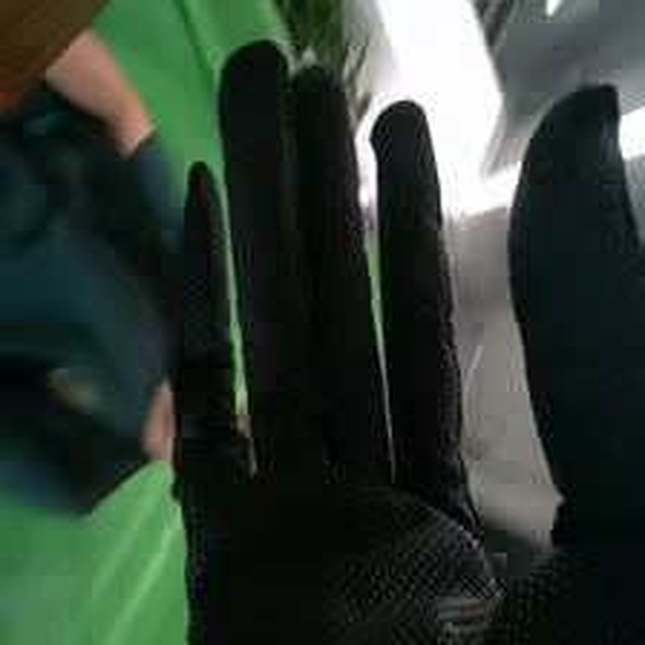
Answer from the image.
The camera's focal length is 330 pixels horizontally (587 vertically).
Between the surface at (21, 90) and the surface at (151, 145), what's the distance? Roughly is fine. Spell it out.
=> Forty-four centimetres
What's the depth to the surface at (119, 421)? Roughly is fine. Spell it out.
=> Seventy-two centimetres
Depth estimate for the surface at (107, 398), please. Roughly is fine. Spell it out.
=> Seventy centimetres
What distance is the surface at (370, 87) from the camera at? Roughly is fine. Spell it out.
=> Two hundred thirty-one centimetres
For my depth test, please say which of the surface at (151, 145) and the surface at (82, 585) is the farther object.
=> The surface at (82, 585)
Depth of the surface at (168, 522) minus depth of the surface at (21, 90)? Roughly is fine. Spell it out.
=> Ninety-two centimetres
